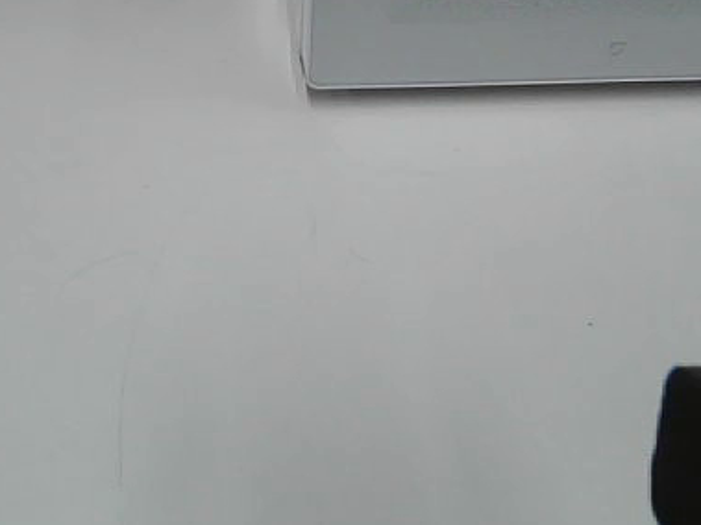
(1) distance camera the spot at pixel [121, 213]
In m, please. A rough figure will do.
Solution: 0.47
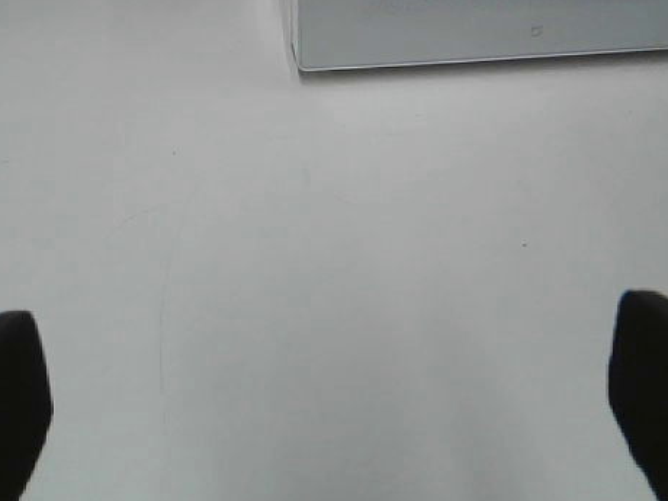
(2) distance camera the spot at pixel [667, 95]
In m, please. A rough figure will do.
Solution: 0.53
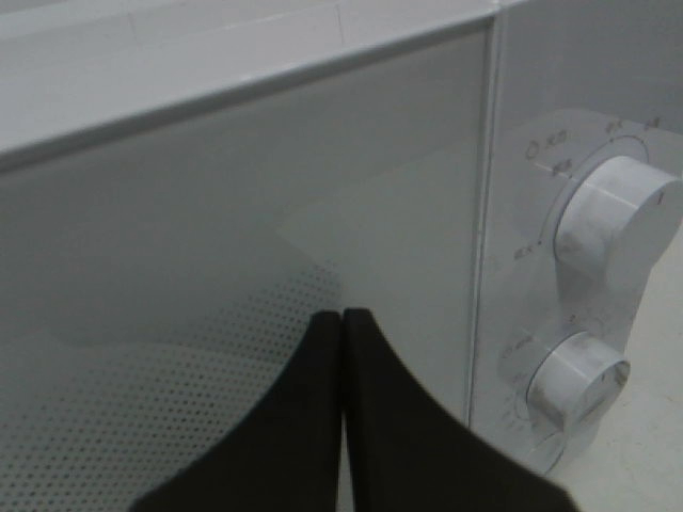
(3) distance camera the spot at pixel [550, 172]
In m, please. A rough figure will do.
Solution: 0.13
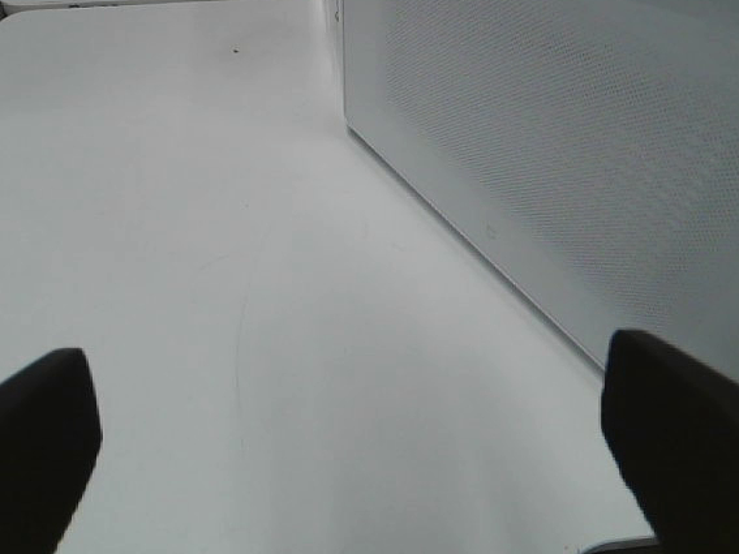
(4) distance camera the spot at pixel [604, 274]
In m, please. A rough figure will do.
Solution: 0.36
